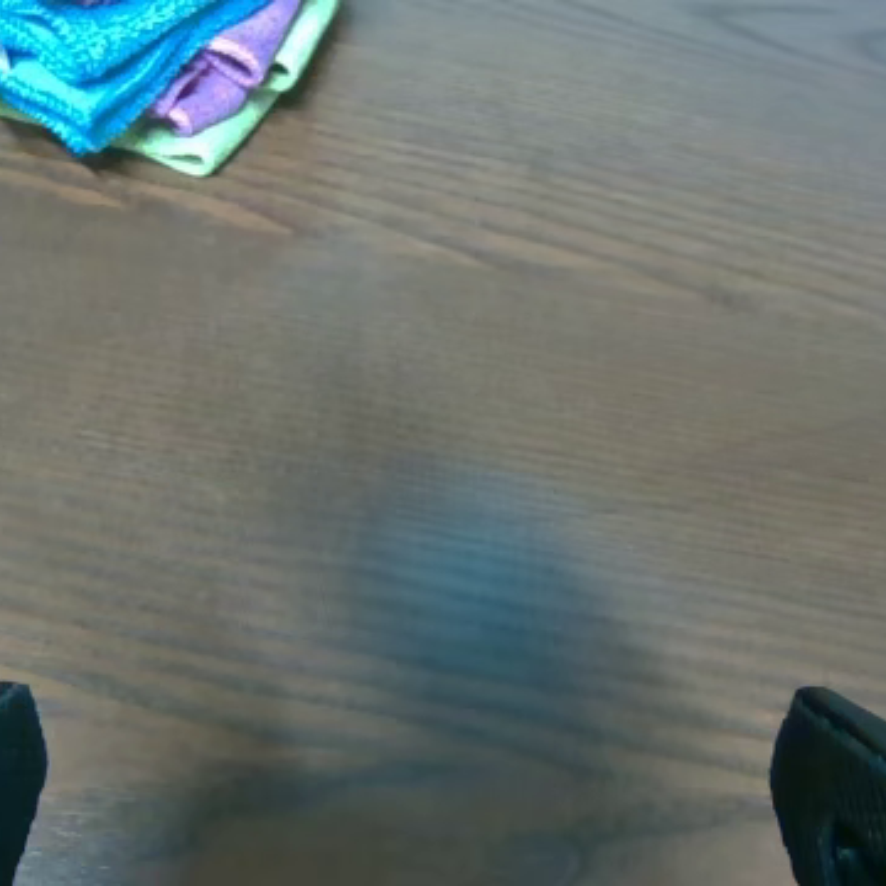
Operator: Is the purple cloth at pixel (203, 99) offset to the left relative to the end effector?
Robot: yes
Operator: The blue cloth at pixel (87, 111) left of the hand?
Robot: yes
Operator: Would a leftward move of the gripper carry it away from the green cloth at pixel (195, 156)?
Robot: no
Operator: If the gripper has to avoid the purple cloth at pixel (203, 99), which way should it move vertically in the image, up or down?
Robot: down
